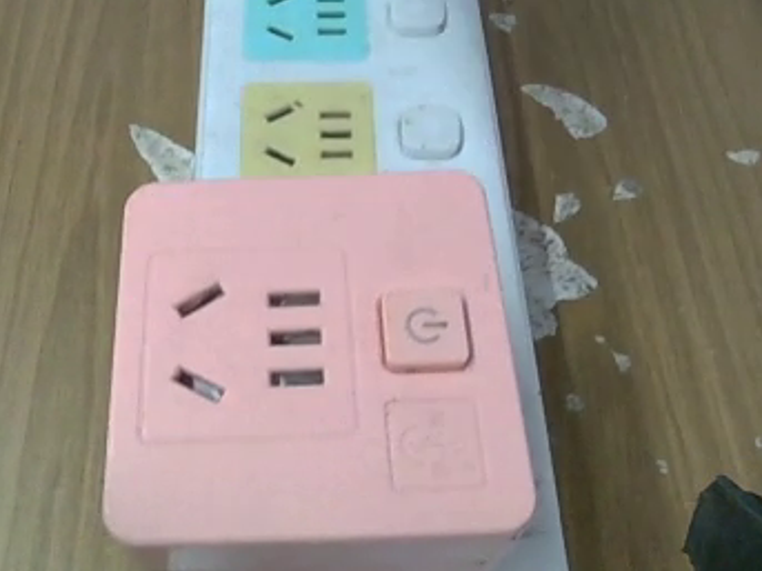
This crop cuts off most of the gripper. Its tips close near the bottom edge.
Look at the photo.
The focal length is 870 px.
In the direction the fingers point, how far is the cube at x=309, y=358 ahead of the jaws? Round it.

4 centimeters

